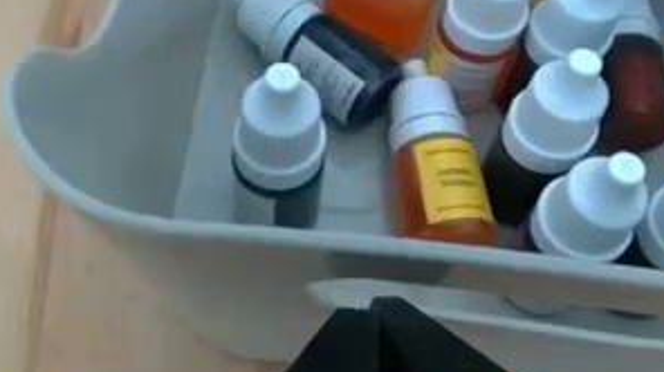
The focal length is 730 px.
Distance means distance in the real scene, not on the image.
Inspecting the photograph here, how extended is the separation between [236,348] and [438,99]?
0.071 meters

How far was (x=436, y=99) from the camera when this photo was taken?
168 mm

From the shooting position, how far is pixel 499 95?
0.596ft

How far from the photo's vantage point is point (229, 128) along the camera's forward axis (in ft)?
0.583

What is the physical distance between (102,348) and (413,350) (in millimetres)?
88

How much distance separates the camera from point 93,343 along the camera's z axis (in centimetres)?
15.1

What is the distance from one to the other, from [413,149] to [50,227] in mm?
83

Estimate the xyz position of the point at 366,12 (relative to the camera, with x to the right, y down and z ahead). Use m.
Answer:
(0.008, -0.042, 0.179)

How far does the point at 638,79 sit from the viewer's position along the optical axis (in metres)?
0.174

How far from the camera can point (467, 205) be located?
0.506 feet

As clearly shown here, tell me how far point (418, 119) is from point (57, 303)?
0.089 metres

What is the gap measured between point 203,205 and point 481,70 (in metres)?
0.071

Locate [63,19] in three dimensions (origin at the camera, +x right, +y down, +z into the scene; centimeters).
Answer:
(-7.1, -4.4, 19.1)

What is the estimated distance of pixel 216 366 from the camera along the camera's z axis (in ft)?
0.495

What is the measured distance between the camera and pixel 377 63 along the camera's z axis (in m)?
0.173

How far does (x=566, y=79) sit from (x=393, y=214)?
4.8 cm

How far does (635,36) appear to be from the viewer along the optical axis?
180 millimetres

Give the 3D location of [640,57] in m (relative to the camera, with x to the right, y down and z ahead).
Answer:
(0.073, -0.030, 0.176)
